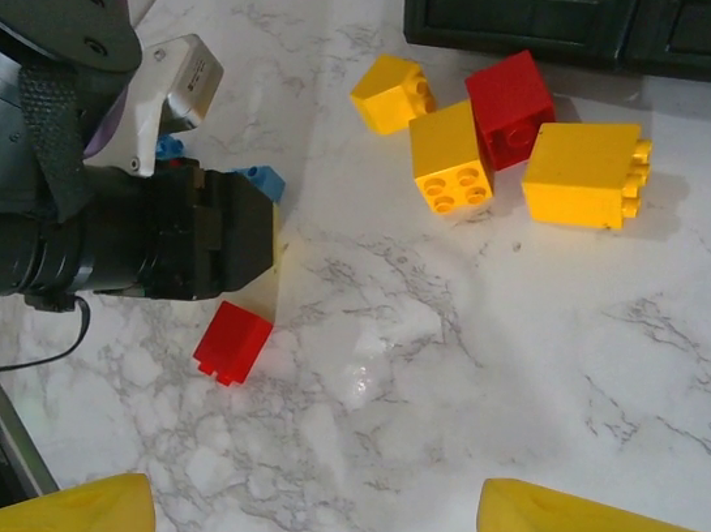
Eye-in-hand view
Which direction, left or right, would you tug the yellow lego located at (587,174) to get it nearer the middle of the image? left
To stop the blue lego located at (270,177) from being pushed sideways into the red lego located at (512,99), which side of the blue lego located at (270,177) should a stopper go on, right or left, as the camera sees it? right
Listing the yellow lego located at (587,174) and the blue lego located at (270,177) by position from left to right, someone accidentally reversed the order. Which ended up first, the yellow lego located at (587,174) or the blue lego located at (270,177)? the yellow lego
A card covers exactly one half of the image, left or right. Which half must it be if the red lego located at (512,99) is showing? left
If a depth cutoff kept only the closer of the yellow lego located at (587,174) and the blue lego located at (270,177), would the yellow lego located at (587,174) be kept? yes
